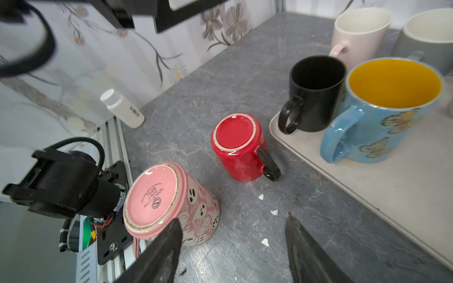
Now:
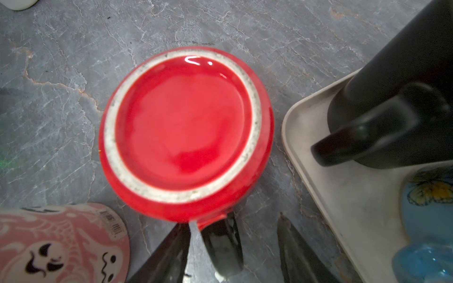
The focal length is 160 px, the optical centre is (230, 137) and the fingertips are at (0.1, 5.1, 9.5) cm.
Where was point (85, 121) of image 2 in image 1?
[181, 160]
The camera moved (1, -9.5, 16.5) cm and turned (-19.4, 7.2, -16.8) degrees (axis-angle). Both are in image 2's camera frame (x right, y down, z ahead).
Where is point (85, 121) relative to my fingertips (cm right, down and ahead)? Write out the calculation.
Match in image 1: (181, 160)
Lens distortion: small
Without the rotation = (181, 160) rotated by (19.4, -7.2, 16.8) degrees = (160, 86)
Disparity in x = 160 - 85 = 75 px
Pixels from centre = 160 - 230 = -70 px
Depth = (focal length * move right - pixels from centre * move ahead) / disparity = (160 * 1 - (-70) * 16.5) / 75 = (160 - (-1155)) / 75 = 1315 / 75 = 17.5 cm
Right of the camera ≈ -16.0 cm
Down from the camera ≈ -1.7 cm
From the fingertips = (right, down, depth) - fingertips = (-16.0, -1.7, 17.5) - (0.1, 5.1, 9.5) = (-16.1, -6.8, 8.0) cm
Would closing now pinch that exact spot? no
